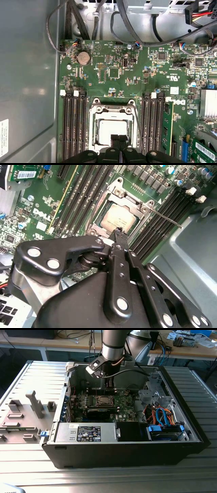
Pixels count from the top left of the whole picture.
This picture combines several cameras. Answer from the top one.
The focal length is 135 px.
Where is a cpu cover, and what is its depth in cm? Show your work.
Position in the image: (113, 110)
Endpoints: (89, 125), (137, 126)
Span in the image = sqrt((137 - 89)^2 + (126 - 125)^2) = 48 px
Physical span: about 7.5 cm
Distance from the camera = focal length * physical span / span in the image = 135 * 7.5 / 48 = 21.1 cm
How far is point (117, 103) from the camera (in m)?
0.214
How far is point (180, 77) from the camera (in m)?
0.209
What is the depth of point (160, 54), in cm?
20.9
